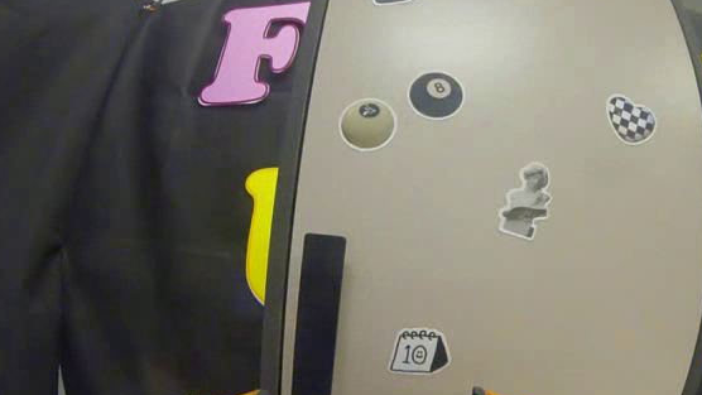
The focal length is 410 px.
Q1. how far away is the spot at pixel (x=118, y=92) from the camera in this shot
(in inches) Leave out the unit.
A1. 38.2

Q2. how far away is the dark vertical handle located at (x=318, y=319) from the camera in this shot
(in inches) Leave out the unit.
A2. 11.5

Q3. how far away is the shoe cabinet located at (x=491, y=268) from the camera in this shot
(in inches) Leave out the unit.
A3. 11.3

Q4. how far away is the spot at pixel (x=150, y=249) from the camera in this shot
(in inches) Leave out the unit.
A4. 33.1

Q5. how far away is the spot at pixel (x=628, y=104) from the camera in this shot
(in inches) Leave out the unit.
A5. 11.2

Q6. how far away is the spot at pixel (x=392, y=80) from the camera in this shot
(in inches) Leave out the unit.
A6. 13.1

